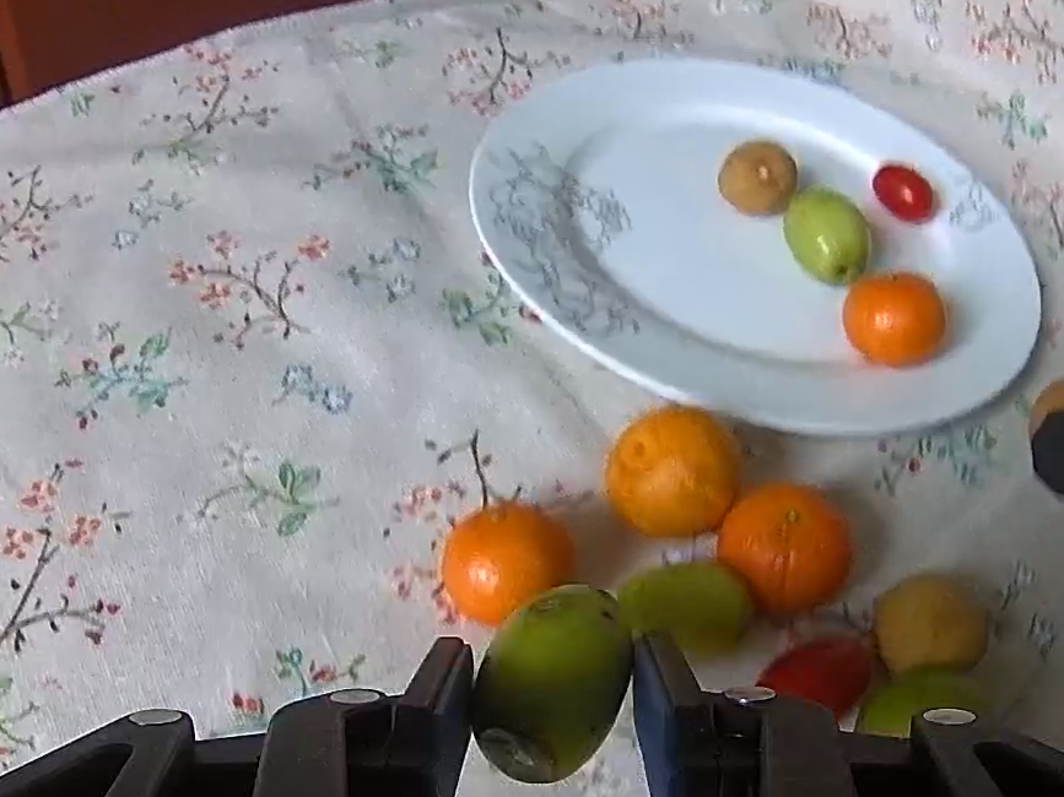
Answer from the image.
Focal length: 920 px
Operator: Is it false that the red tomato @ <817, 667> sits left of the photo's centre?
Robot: Yes.
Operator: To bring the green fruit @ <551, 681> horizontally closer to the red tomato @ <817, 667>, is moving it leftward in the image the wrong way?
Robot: Yes.
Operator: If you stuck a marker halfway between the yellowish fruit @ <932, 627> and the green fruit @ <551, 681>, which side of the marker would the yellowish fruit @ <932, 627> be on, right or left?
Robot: Right.
